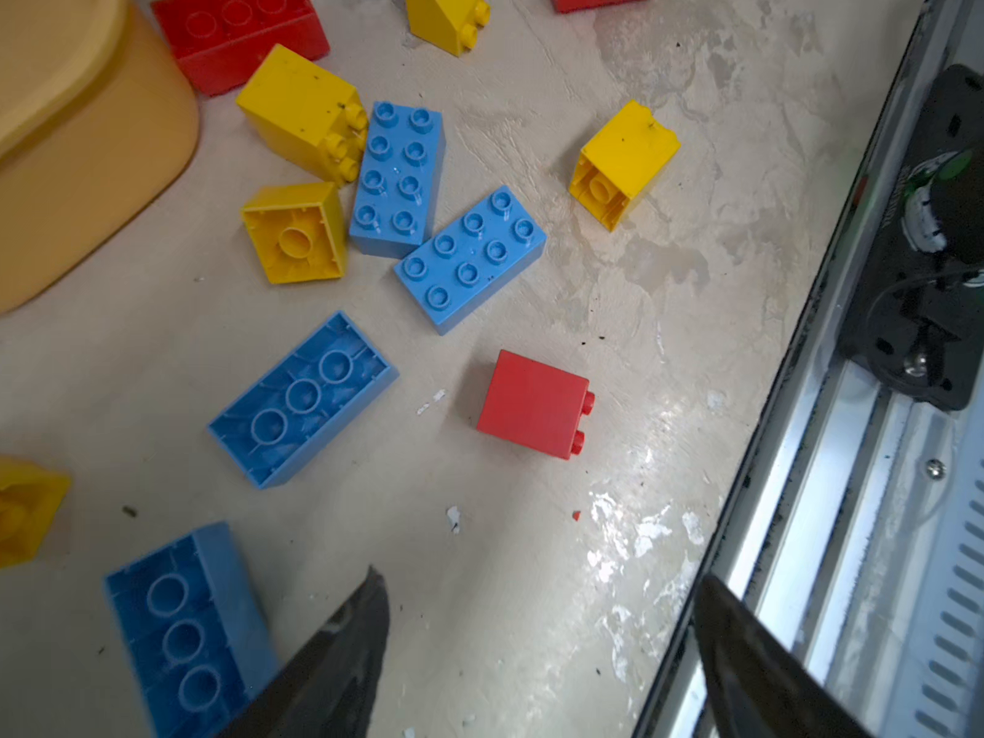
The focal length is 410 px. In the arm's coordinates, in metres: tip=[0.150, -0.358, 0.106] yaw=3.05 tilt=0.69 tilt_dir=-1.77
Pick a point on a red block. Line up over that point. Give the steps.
Red block: at (540, 401)
Spot straight below the gripper: (516, 525)
Error right in the picture ~ 0.008 m
Error up in the picture ~ 0.049 m
Picture right, in the arm's axes = (cos(yaw), sin(yaw)) = (cos(3.05), sin(3.05)) = (-0.996, 0.091)
Picture up, in the arm's axes = (-sin(yaw), cos(yaw)) = (-0.091, -0.996)
Move = error right * picture right + error up * picture up = 0.008 * (-0.996, 0.091) + 0.049 * (-0.091, -0.996) = (-0.012, -0.048) m
Target = tip + move = (0.150, -0.358) + (-0.012, -0.048) = (0.138, -0.406) m
Length of the move = sqrt((-0.012)**2 + (-0.048)**2) = 0.049 m
Lined up before moving (within 0.02 m)? 0.049 >= 0.02, so no
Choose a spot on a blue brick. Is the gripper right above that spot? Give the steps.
Blue brick: at (323, 385)
Spot straight below the gripper: (516, 525)
Error right in the picture ~ -0.080 m
Error up in the picture ~ 0.055 m
Picture right, in the arm's axes = (cos(yaw), sin(yaw)) = (cos(3.05), sin(3.05)) = (-0.996, 0.091)
Picture up, in the arm's axes = (-sin(yaw), cos(yaw)) = (-0.091, -0.996)
Move = error right * picture right + error up * picture up = -0.080 * (-0.996, 0.091) + 0.055 * (-0.091, -0.996) = (0.075, -0.062) m
Target = tip + move = (0.150, -0.358) + (0.075, -0.062) = (0.225, -0.420) m
Length of the move = sqrt(0.075**2 + (-0.062)**2) = 0.097 m
Lined up (within 0.02 m)? 0.097 >= 0.02, so no
